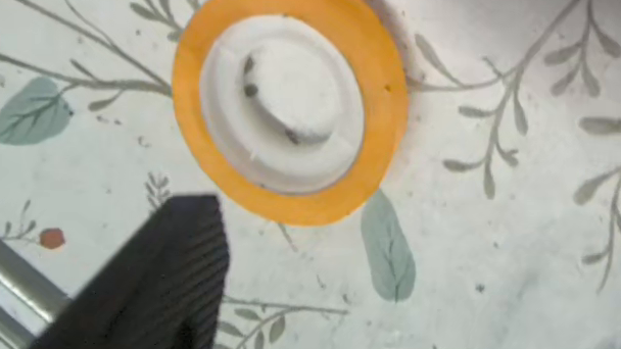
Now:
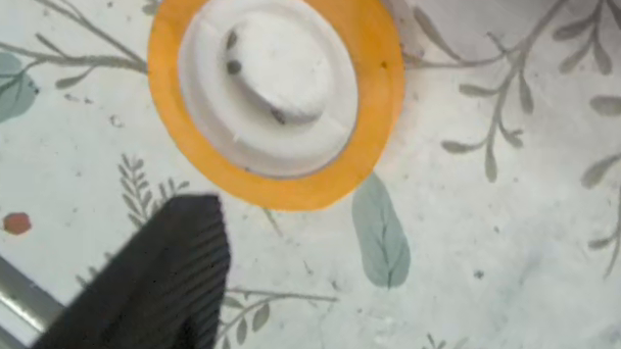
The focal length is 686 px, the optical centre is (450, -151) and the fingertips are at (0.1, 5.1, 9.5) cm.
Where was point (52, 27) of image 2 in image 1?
[85, 53]
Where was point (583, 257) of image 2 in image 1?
[577, 272]
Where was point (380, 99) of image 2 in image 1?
[385, 120]
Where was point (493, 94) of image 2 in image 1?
[490, 115]
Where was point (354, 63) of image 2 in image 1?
[361, 87]
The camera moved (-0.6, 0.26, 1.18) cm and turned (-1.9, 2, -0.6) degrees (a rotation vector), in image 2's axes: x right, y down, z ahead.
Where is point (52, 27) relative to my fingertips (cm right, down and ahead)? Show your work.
Same point in image 1: (85, 53)
Lens distortion: small
With the camera's turn undone = (85, 53) rotated by (1.9, -2, 0.6) degrees = (55, 28)
Shift in x = 55 - 52 = 3 px, too small to triangulate
Depth by eye ≈ 16.1 cm
Right of the camera ≈ -9.3 cm
Down from the camera ≈ 3.9 cm
From the fingertips = (right, down, depth) - fingertips = (-9.3, 3.9, 16.1) - (0.1, 5.1, 9.5) = (-9.4, -1.2, 6.6) cm
Is that point where the fingertips would close? no
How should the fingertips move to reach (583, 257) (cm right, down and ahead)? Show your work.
Same point in image 1: (577, 272)
Lens distortion: small
With the camera's turn undone = (577, 272) rotated by (1.9, -2, 0.6) degrees = (546, 240)
Shift in x = 546 - 583 = -37 px
Pixels from centre = 546 - 450 = 96 px
Depth = (focal length · move right - pixels from centre · move ahead) / shift = (686 · (-0.6) - 96 · 1.18) / (-37) = (-411.6 - 113.28) / (-37) = -524.88 / (-37) = 14.2 cm
Right of the camera ≈ 2.8 cm
Down from the camera ≈ 7.9 cm
From the fingertips = (right, down, depth) - fingertips = (2.8, 7.9, 14.2) - (0.1, 5.1, 9.5) = (2.7, 2.8, 4.7) cm
Is that point where the fingertips would close? no
